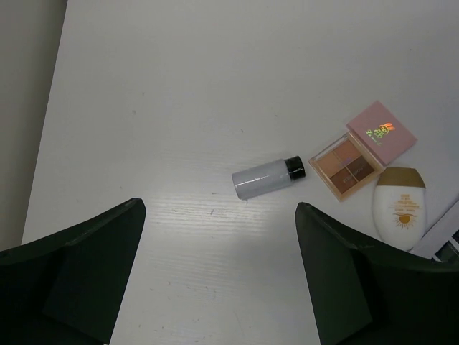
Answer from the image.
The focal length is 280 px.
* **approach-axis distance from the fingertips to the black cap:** 15.0 centimetres
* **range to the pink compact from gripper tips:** 27.5 centimetres
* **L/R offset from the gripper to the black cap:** right 8.7 centimetres
